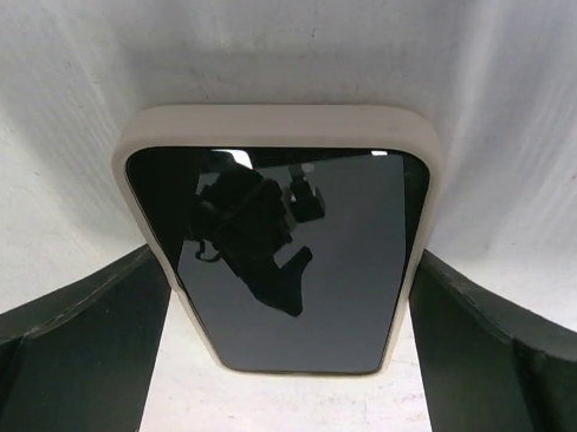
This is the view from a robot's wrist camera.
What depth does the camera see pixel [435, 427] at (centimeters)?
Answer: 11 centimeters.
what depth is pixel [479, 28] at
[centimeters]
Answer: 8 centimeters.
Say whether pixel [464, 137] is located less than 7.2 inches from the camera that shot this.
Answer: Yes.
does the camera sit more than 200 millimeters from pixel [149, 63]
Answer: No.
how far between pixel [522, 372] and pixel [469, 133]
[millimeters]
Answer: 57 millimeters.
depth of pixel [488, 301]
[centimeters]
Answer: 10 centimeters.
